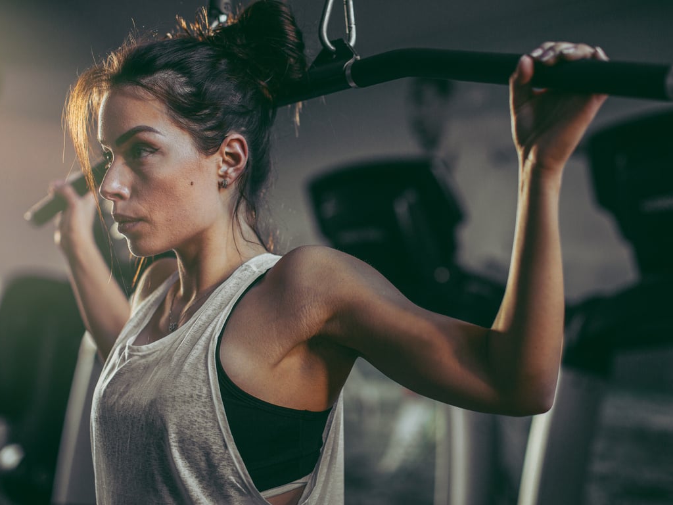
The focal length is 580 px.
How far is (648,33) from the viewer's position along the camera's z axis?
2.33 m

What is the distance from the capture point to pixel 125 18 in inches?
29.7

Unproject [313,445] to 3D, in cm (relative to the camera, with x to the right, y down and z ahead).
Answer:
(-3, 22, 67)

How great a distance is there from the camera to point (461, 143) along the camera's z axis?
3.20 metres

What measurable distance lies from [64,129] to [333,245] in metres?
0.75

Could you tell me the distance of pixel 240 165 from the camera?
0.69 meters

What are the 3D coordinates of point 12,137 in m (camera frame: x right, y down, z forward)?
(-0.54, -0.19, 0.97)

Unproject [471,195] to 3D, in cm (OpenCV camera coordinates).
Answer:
(74, -31, 318)

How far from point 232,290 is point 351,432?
9.59ft

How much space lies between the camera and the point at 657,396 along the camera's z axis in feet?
11.6

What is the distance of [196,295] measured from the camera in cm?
73

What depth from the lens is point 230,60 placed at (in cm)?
69

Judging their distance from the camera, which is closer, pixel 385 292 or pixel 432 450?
pixel 385 292

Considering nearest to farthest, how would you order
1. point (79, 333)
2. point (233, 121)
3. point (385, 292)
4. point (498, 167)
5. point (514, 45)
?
1. point (385, 292)
2. point (233, 121)
3. point (79, 333)
4. point (514, 45)
5. point (498, 167)

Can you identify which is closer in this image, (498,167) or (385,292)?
(385,292)

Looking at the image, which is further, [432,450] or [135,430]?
[432,450]

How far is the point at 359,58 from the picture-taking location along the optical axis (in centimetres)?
61

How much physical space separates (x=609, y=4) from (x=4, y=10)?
1999mm

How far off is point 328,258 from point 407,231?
76 centimetres

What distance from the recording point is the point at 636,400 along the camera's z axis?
357cm

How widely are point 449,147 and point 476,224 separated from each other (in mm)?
462

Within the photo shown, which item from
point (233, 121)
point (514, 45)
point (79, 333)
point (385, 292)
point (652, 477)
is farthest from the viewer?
point (652, 477)

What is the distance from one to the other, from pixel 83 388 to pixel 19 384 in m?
0.42
